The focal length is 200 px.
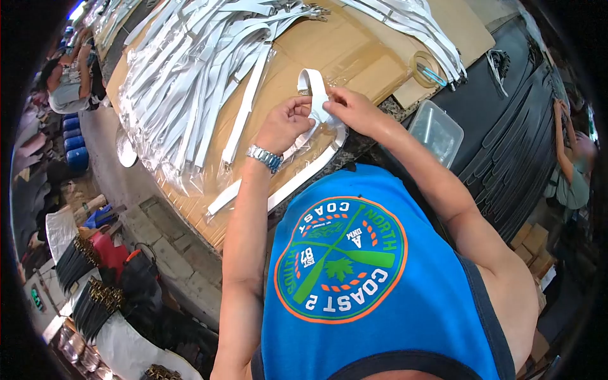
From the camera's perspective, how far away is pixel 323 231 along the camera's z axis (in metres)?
0.268

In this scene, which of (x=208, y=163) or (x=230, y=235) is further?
(x=208, y=163)

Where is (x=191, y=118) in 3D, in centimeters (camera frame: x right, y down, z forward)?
(-30.3, -21.2, 41.1)

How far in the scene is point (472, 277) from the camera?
0.129 meters

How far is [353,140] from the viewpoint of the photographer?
0.464m

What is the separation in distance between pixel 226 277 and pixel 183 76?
465 mm

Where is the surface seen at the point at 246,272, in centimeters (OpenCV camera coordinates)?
(-10.4, 12.4, 30.0)

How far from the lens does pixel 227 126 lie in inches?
17.66

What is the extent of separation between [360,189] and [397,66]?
0.336 m

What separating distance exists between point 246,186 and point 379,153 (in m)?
0.353

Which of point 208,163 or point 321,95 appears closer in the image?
point 321,95

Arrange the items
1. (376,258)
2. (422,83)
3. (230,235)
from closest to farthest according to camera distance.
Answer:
1. (376,258)
2. (230,235)
3. (422,83)

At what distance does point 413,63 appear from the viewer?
34.5 centimetres

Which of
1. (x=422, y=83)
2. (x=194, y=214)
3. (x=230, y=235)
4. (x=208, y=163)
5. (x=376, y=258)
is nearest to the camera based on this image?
(x=376, y=258)

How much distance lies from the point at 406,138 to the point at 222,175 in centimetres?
44.5

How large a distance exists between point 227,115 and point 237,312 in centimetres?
44.1

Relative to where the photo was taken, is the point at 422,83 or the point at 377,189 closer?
the point at 377,189

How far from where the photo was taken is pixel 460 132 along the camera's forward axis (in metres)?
0.388

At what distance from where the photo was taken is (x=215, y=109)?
1.388ft

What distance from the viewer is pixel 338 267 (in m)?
0.218

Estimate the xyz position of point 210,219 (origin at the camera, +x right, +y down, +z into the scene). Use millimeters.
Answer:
(-287, 59, 521)

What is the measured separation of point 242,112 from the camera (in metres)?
0.429

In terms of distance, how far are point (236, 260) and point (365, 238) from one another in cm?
21.1
